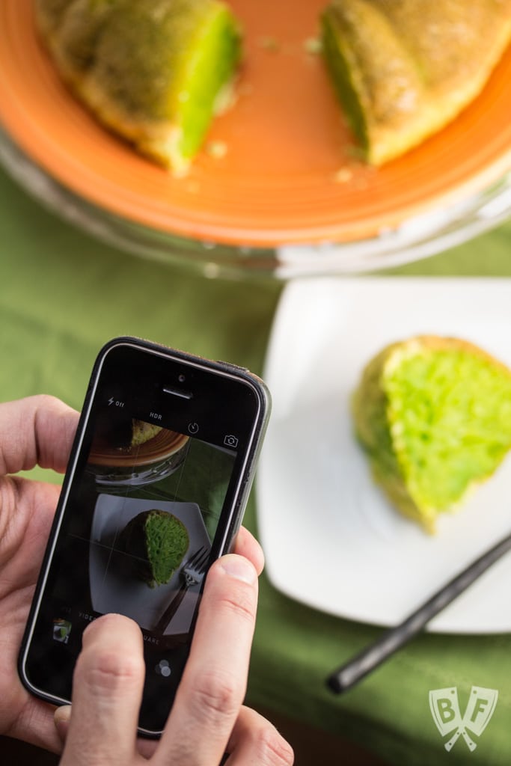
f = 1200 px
<question>What does the smartphone located at (145, 512) measure across? (Unit: mm)</question>
<answer>61</answer>
<question>Camera distance of the smartphone located at (145, 512)? (Unit: mm)</question>
<answer>409</answer>
<question>The smartphone located at (145, 512): how long? (Unit: mm)</question>
<answer>125</answer>
